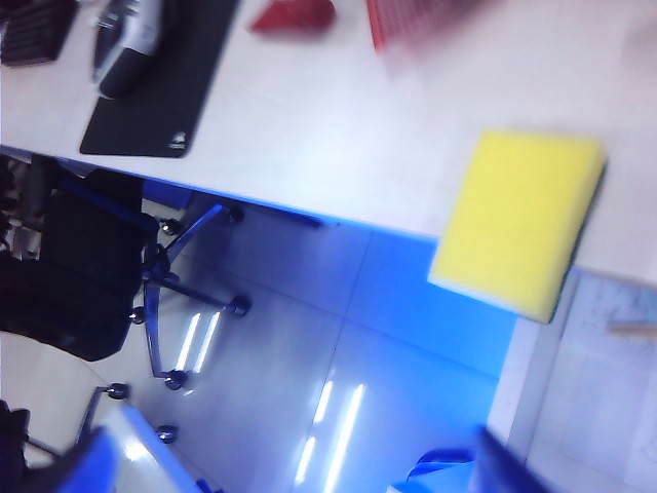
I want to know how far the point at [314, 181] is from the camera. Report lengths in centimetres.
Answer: 41.7 centimetres
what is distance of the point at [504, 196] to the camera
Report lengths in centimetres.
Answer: 27.4 centimetres
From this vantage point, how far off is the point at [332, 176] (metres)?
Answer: 0.406 metres
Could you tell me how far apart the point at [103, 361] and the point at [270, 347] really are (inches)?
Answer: 34.8 inches
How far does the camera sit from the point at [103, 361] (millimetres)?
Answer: 1803 millimetres
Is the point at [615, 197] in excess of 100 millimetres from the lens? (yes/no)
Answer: yes
